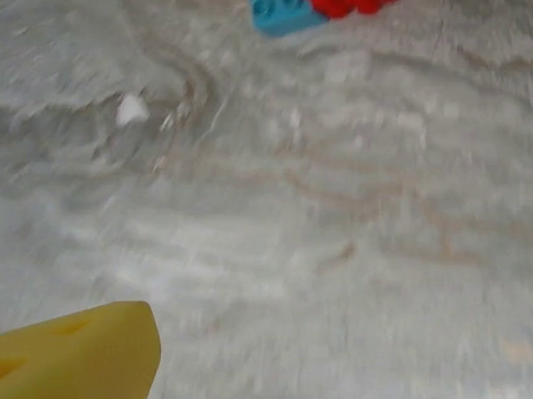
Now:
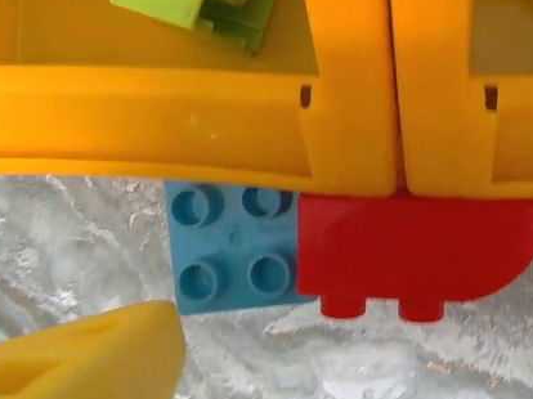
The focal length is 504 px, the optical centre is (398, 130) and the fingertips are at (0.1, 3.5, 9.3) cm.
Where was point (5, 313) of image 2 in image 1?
[180, 66]
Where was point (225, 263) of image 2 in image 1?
out of view
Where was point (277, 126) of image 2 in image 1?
out of view
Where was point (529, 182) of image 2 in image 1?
out of view
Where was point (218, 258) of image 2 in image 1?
out of view
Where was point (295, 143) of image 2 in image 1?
out of view
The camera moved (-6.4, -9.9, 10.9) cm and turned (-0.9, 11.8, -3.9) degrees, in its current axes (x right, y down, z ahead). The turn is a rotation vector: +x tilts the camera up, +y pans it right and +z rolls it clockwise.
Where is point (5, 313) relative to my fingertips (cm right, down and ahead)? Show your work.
In image 1: (180, 66)
Lens distortion: small
Corrected for the turn = (180, 66) rotated by (0.9, -11.8, 3.9) degrees = (48, 29)
Disparity in y = 29 - 313 = -284 px
Pixels from centre = 29 - 130 = -101 px
Depth = (focal length * move down - pixels from centre * move ahead) / disparity = (504 * (-9.9) - (-101) * 10.9) / (-284) = (-4989.6 - (-1100.9)) / (-284) = -3888.7 / (-284) = 13.7 cm
Right of the camera = (x - centre x) * depth / focal length = (5 - 398) * 13.7 / 504 = -10.7 cm
Down from the camera = (y - centre y) * depth / focal length = (313 - 130) * 13.7 / 504 = 5.0 cm
Offset = (right, down, depth) - fingertips = (-10.7, 5.0, 13.7) - (0.1, 3.5, 9.3) = (-10.8, 1.5, 4.4) cm
Between the fingers? no
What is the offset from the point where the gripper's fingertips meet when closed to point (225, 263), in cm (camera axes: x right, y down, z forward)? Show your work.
In image 1: out of view, so can't triangulate
Depth by eye ~ 11.0 cm
Right of the camera = (x - centre x) * depth / focal length = (225 - 398) * 11.0 / 504 = -3.8 cm
Down from the camera = (y - centre y) * depth / focal length = (263 - 130) * 11.0 / 504 = 2.9 cm
Offset = (right, down, depth) - fingertips = (-3.8, 2.9, 11.0) - (0.1, 3.5, 9.3) = (-3.9, -0.6, 1.7) cm
Between the fingers? no
